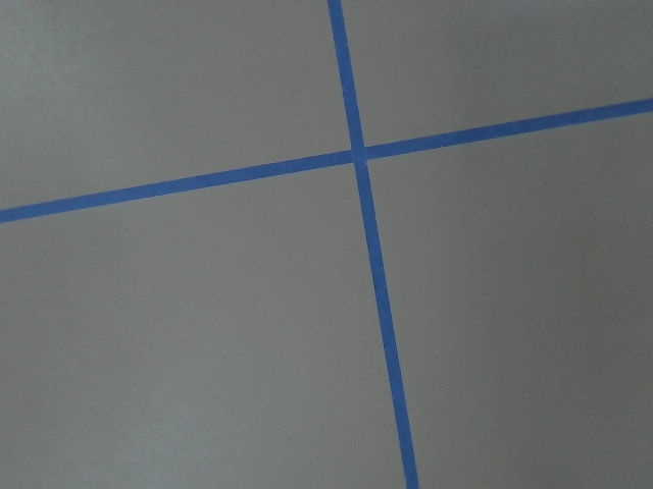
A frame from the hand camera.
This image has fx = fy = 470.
Query: camera to point (615, 38) distance pls
Result: 35.7 centimetres.
Query: How far away from the viewer does point (454, 415) sit?
Result: 37.0 centimetres.
Query: Point (278, 333) closer than 20 centimetres to the lens?
Result: No.
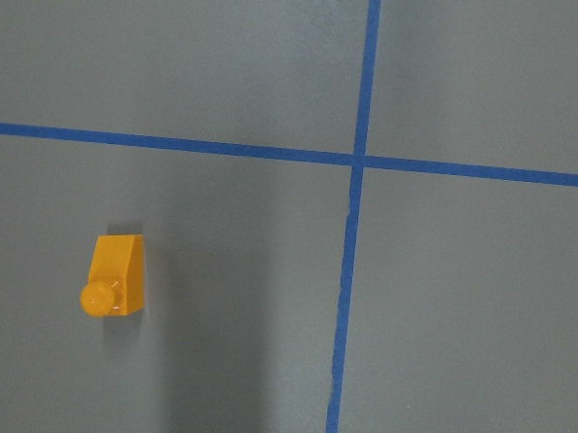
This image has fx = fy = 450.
Query: camera to point (366, 191) distance pls
Result: 37.9 centimetres.
Query: How far away from the viewer does point (228, 26) sit?
Result: 38.6 centimetres.
Query: Point (537, 214) closer than 20 centimetres to the lens?
Result: No.
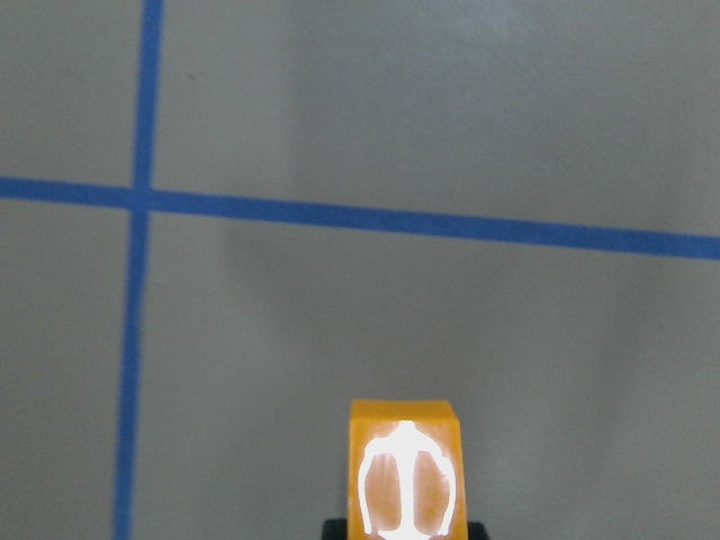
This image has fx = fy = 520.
Query: camera to point (392, 143) distance pls
Result: 21.7 centimetres.
Query: How far away from the viewer does point (17, 60) sit?
Result: 22.9 centimetres.
Query: Point (685, 73) closer than 10 centimetres to the lens?
Result: No.
